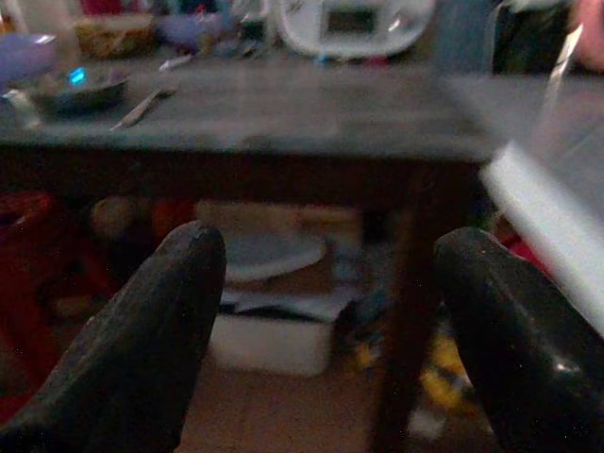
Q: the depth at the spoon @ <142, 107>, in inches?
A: 18.2 in.
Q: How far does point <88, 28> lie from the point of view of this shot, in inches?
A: 28.9 in.
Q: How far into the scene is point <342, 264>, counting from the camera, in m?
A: 0.886 m.
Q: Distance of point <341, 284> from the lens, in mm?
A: 840 mm.
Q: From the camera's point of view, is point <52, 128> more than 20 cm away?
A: Yes.
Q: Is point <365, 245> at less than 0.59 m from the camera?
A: No.
